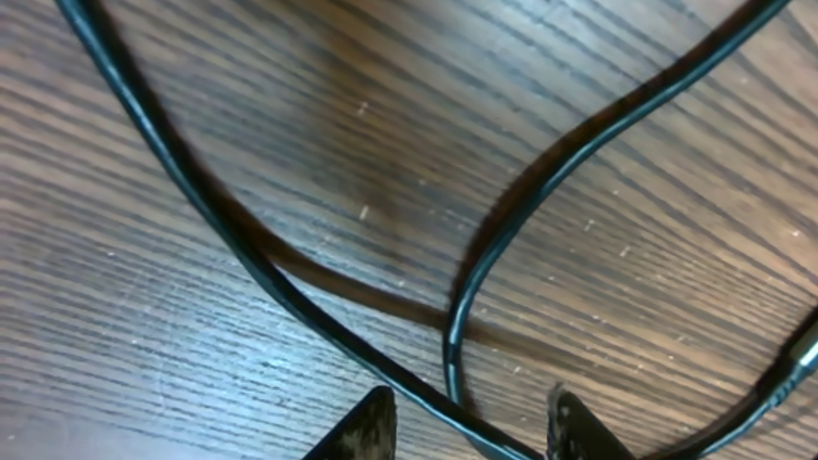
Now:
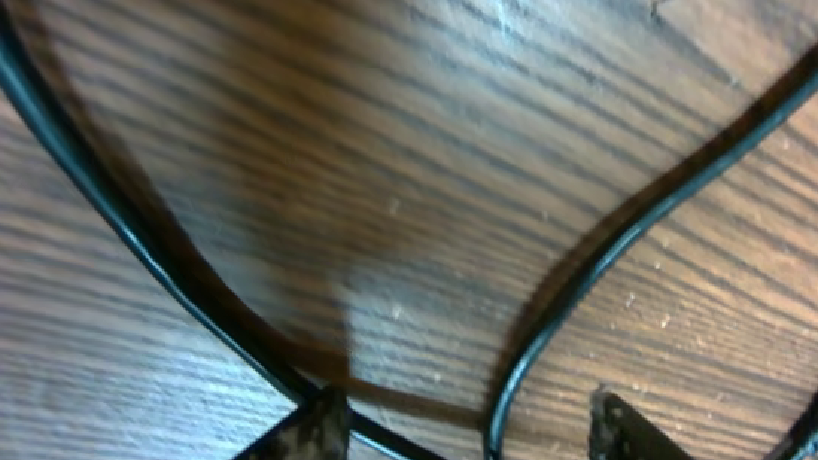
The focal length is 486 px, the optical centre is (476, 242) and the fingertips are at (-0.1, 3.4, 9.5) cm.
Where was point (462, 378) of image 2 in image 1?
[424, 287]
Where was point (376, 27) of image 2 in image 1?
out of view
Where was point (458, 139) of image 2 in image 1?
[421, 47]
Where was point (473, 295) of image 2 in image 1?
[435, 204]
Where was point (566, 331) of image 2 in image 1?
[525, 250]
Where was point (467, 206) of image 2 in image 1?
[432, 115]
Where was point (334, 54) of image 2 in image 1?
out of view
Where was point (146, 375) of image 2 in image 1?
[139, 252]
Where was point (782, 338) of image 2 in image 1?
[745, 283]
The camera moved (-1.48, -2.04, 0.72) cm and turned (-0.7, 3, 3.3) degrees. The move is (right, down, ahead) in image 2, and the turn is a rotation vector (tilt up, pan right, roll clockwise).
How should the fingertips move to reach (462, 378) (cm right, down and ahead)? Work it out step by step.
Match in image 1: (424, 287)
Lens distortion: small
Corrected for the turn = (424, 287) rotated by (0.7, -3, -3.3) degrees = (401, 285)
Parallax in y = 285 - 378 = -93 px
Pixels from centre = 285 - 242 = 43 px
Depth = (focal length · move down - pixels from centre · move ahead) / parallax = (486 · (-2.04) - 43 · 0.72) / (-93) = (-991.44 - 30.96) / (-93) = -1022.4 / (-93) = 11.0 cm
Right of the camera = (x - centre x) · depth / focal length = (462 - 476) · 11.0 / 486 = -0.3 cm
Down from the camera = (y - centre y) · depth / focal length = (378 - 242) · 11.0 / 486 = 3.1 cm
Offset = (right, down, depth) - fingertips = (-0.3, 3.1, 11.0) - (-0.1, 3.4, 9.5) = (-0.2, -0.3, 1.5) cm
If I closed now, would that point be between the fingertips? maybe
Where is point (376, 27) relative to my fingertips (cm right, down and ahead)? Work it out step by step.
Match in image 1: out of view, so can't triangulate
Depth by eye ≈ 7.8 cm
Right of the camera = (x - centre x) · depth / focal length = (376 - 476) · 7.8 / 486 = -1.6 cm
Down from the camera = (y - centre y) · depth / focal length = (27 - 242) · 7.8 / 486 = -3.5 cm
Offset = (right, down, depth) - fingertips = (-1.6, -3.5, 7.8) - (-0.1, 3.4, 9.5) = (-1.5, -6.9, -1.7) cm
If I closed now, would that point be between the fingertips? no
